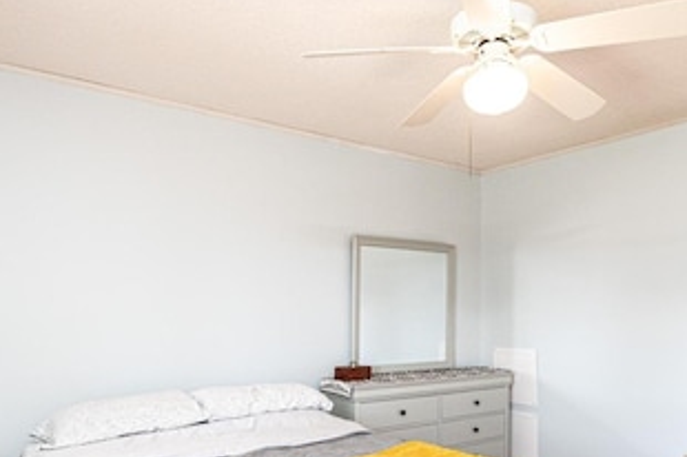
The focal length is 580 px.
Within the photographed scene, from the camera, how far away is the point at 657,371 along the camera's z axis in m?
3.40

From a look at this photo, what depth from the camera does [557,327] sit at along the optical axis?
400 centimetres

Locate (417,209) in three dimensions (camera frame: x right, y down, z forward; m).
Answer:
(0.56, -0.11, 4.32)

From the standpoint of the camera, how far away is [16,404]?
8.86 ft

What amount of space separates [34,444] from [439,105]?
7.48 feet

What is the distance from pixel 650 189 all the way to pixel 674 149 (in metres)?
0.26

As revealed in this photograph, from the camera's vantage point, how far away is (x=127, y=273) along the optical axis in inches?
121

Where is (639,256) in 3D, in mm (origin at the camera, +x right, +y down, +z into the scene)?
(1876, 192, 3596)

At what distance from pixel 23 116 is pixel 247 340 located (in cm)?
158

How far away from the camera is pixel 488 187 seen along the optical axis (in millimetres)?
4689

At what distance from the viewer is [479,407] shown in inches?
148

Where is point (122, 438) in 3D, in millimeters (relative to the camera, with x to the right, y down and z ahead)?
(-969, 938, 2520)

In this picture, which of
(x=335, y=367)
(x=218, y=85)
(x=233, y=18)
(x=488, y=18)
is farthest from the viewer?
(x=335, y=367)

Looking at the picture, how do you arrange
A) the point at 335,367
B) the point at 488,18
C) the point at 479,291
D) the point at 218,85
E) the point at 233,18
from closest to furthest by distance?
the point at 488,18 → the point at 233,18 → the point at 218,85 → the point at 335,367 → the point at 479,291

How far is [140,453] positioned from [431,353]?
7.63ft

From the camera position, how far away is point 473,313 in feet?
14.8

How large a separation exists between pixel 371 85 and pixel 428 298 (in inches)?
70.1

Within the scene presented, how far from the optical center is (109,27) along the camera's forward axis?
2.53m

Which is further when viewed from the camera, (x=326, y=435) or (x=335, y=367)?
(x=335, y=367)

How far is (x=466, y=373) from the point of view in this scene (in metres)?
3.96

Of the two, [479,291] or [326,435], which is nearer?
[326,435]

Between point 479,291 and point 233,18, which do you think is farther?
point 479,291

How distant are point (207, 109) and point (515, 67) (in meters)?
2.04
